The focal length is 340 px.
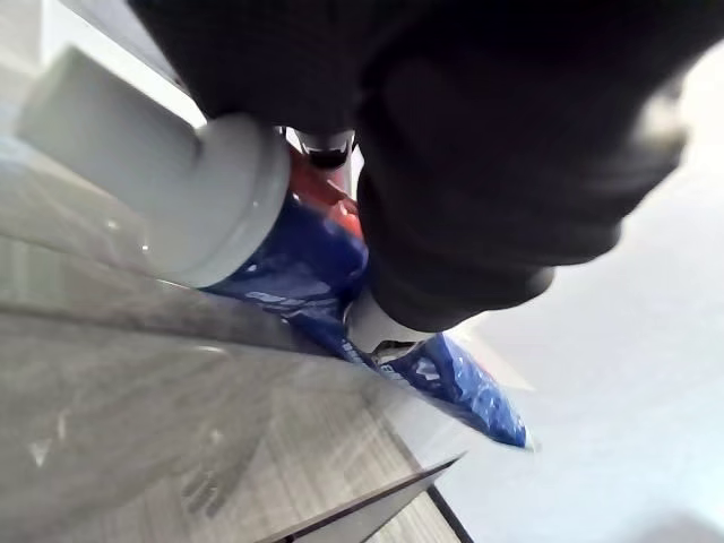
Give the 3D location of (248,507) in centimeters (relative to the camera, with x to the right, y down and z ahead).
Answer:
(-5.2, 9.3, 14.2)

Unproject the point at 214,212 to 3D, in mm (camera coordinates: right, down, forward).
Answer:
(-34, -16, 73)

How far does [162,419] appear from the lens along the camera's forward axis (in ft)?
0.33

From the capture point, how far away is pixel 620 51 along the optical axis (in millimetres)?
39

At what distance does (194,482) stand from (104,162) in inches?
4.27

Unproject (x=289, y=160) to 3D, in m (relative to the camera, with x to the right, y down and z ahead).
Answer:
(-0.019, -0.029, 0.078)

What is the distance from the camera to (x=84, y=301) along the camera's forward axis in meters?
0.09

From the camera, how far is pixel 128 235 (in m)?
0.11

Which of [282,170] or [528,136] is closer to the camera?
[528,136]

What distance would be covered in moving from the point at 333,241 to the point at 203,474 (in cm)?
9.8

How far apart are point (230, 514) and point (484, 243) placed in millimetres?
145

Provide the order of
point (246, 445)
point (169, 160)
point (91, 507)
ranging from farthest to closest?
point (246, 445), point (91, 507), point (169, 160)

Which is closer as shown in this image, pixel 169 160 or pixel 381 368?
pixel 169 160

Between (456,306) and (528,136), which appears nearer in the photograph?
(528,136)

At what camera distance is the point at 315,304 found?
102 mm

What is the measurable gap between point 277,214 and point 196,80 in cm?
3.2

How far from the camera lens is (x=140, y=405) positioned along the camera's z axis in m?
0.10

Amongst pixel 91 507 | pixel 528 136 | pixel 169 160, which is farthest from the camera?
pixel 91 507

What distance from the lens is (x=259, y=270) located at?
86mm

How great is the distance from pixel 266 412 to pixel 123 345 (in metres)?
0.06

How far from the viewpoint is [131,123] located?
2.47 inches

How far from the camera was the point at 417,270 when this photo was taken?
0.07m

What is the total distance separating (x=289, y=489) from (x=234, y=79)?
0.17m
